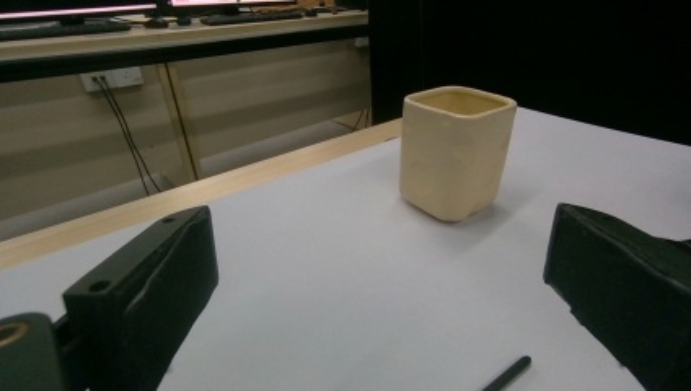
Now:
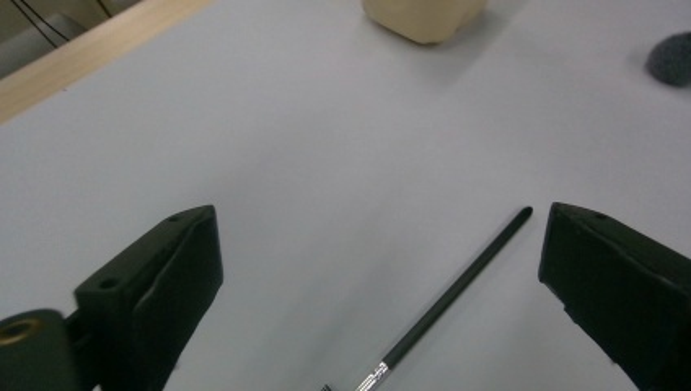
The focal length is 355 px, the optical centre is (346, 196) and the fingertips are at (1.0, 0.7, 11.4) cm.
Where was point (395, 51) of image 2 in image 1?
[422, 224]
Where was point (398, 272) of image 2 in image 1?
out of view
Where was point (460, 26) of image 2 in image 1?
[473, 212]
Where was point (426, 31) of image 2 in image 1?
[445, 210]
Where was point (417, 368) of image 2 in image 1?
out of view
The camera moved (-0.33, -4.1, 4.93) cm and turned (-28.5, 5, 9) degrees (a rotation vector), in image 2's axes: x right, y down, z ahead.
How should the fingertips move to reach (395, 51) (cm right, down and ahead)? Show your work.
Match in image 1: (422, 224)
Lens distortion: small
Corrected for the turn = (422, 224) rotated by (28.5, -5, -9) degrees = (384, 28)
Parallax in y = 28 - 51 = -23 px
Pixels from centre = 28 - 196 = -168 px
Depth = (focal length × move down - pixels from centre × move ahead) / parallax = (355 × (-4.1) - (-168) × 4.93) / (-23) = (-1455.5 - (-828.24)) / (-23) = -627.26 / (-23) = 27.3 cm
Right of the camera = (x - centre x) × depth / focal length = (395 - 346) × 27.3 / 355 = 3.8 cm
Down from the camera = (y - centre y) × depth / focal length = (51 - 196) × 27.3 / 355 = -11.2 cm
From the fingertips = (right, down, depth) - fingertips = (3.8, -11.2, 27.3) - (1.0, 0.7, 11.4) = (2.8, -11.9, 15.9) cm
Would the fingertips close on that exact spot? no
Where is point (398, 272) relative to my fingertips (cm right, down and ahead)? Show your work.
Match in image 1: out of view, so can't triangulate
Depth ≈ 18.4 cm
Right of the camera = (x - centre x) × depth / focal length = (398 - 346) × 18.4 / 355 = 2.7 cm
Down from the camera = (y - centre y) × depth / focal length = (272 - 196) × 18.4 / 355 = 3.9 cm
From the fingertips = (right, down, depth) - fingertips = (2.7, 3.9, 18.4) - (1.0, 0.7, 11.4) = (1.7, 3.2, 7.0) cm
Would the fingertips close on that exact spot? no
